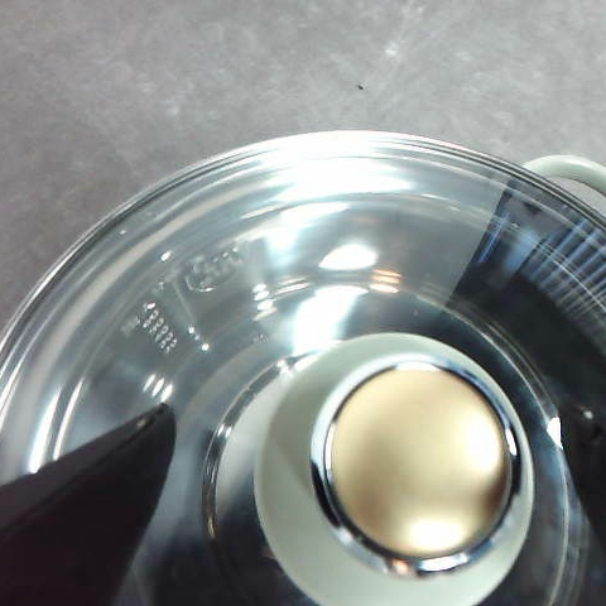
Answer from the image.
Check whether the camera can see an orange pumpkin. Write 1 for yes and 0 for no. 0
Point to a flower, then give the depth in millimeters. There isn't a flower in this view.
